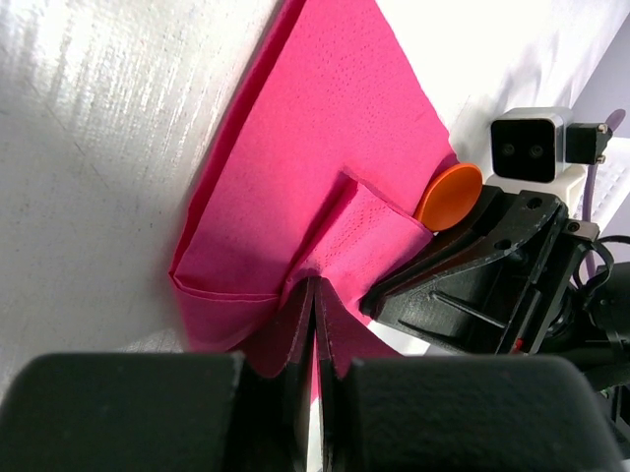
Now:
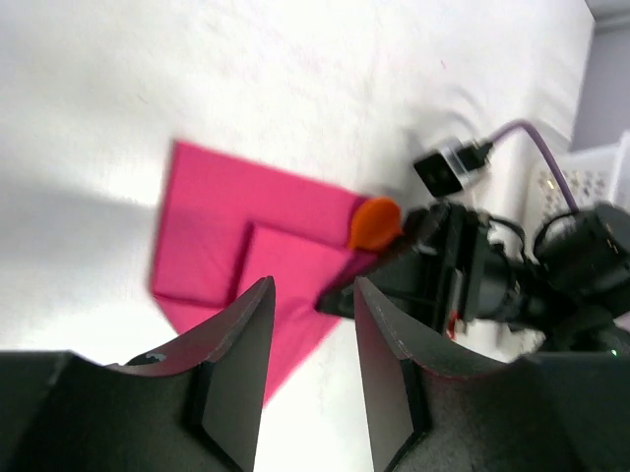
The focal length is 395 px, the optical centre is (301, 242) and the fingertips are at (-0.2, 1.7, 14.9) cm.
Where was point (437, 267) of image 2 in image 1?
[514, 279]
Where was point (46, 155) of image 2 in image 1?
out of view
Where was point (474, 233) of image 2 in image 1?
[570, 248]
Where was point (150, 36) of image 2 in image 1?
out of view
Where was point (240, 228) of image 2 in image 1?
[332, 180]
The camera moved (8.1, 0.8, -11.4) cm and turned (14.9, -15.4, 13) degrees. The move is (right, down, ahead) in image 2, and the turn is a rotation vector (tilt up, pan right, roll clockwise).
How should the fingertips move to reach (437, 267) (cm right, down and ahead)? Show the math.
Same point in image 1: (514, 279)
Lens distortion: small
With the camera's turn undone = (514, 279) rotated by (-14.9, 15.4, -13) degrees = (713, 330)
Parallax in x = 713 - 437 = 276 px
Pixels from centre = 713 - 301 = 412 px
Depth = (focal length * move right - pixels from centre * move ahead) / parallax = (395 * 8.1 - 412 * (-11.4)) / 276 = (3199.5 - (-4696.8)) / 276 = 7896.3 / 276 = 28.6 cm
Right of the camera ~ 10.0 cm
Down from the camera ~ 1.9 cm
Offset = (right, down, depth) - fingertips = (10.0, 1.9, 28.6) - (-0.2, 1.7, 14.9) = (10.2, 0.2, 13.7) cm
Between the fingers? no
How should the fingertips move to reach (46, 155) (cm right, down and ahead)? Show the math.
Same point in image 1: out of view, so can't triangulate
Depth ~ 17.1 cm
Right of the camera ~ -10.8 cm
Down from the camera ~ -3.7 cm
Offset = (right, down, depth) - fingertips = (-10.8, -3.7, 17.1) - (-0.2, 1.7, 14.9) = (-10.6, -5.4, 2.2) cm
Between the fingers? no
